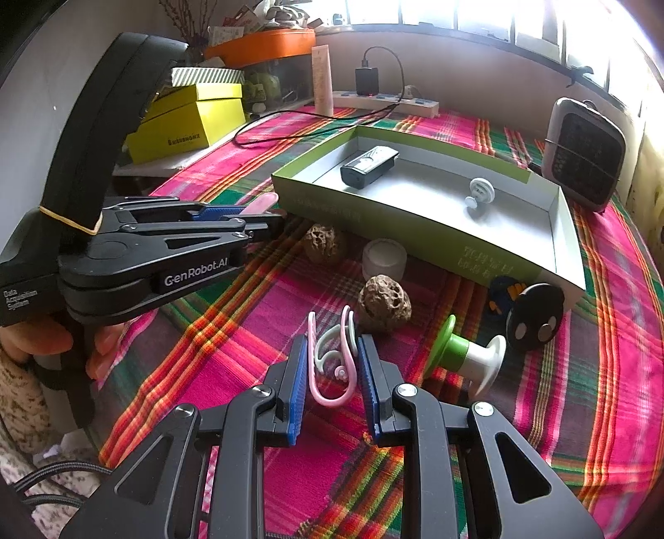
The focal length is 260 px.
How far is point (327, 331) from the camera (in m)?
0.132
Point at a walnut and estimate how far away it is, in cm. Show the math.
Location: (384, 304)
Endpoints: (383, 274), (384, 331)
Apparent size = √((384 - 383)² + (331 - 274)²) = 57 px
Real size ≈ 2.8 cm
Depth = focal length · real size / apparent size = 260 · 2.8 / 57 = 12.8 cm
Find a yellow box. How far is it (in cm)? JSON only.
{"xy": [194, 126], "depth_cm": 34.9}
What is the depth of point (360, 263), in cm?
16.8
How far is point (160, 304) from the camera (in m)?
0.078
